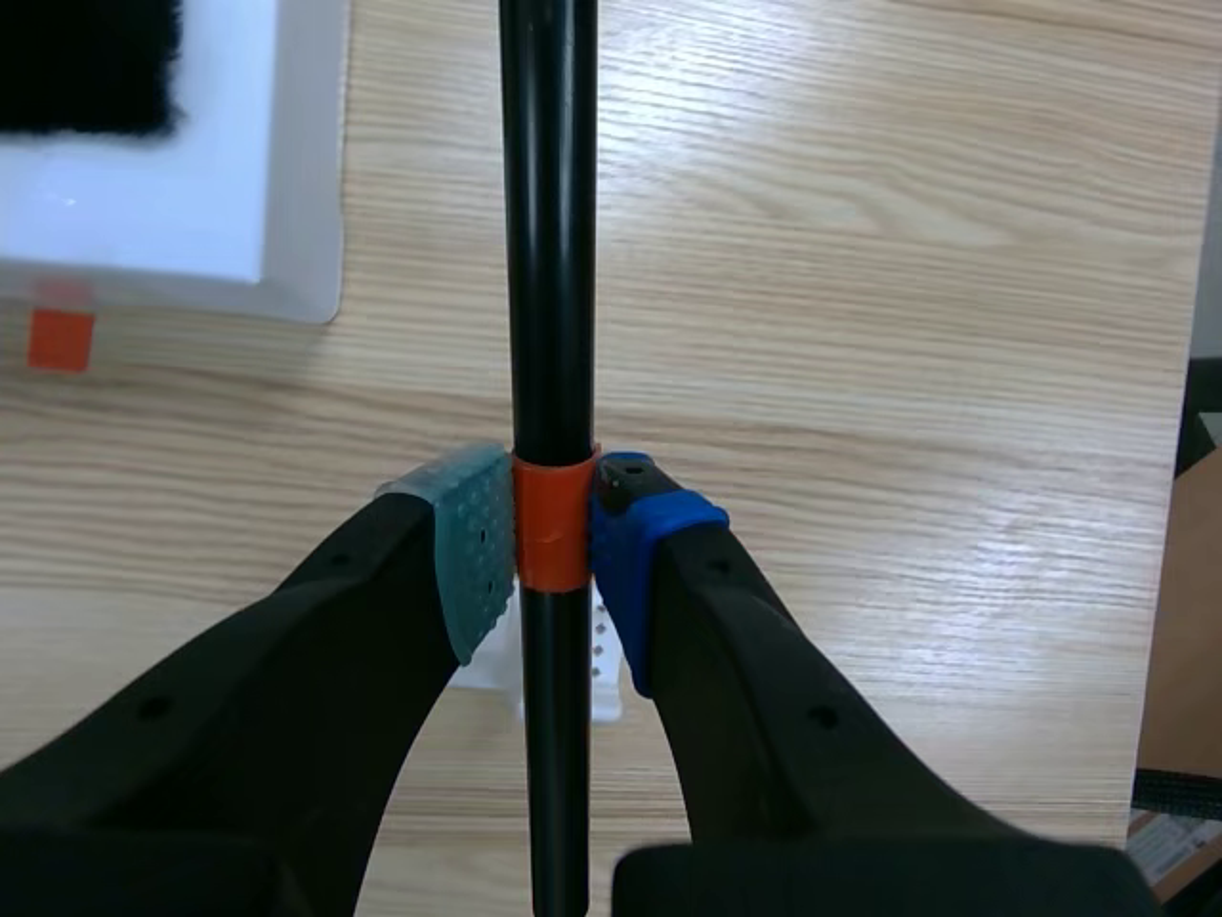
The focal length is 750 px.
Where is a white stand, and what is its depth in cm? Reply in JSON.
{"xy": [606, 682], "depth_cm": 25.9}
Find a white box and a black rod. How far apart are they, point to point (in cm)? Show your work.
White box: pixel (212, 213), depth ≈ 17.8 cm
Black rod: pixel (550, 287), depth ≈ 10.1 cm
Difference in the image plane ≈ 9.6 cm
Depth difference = 17.8 - 10.1 = 7.7 cm
Straight-line distance = sqrt(difference in the image plane^2 + depth difference^2) = sqrt(9.6^2 + 7.7^2) = 12.3 cm
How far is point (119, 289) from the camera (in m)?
0.206
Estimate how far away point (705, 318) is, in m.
0.278
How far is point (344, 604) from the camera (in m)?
0.078
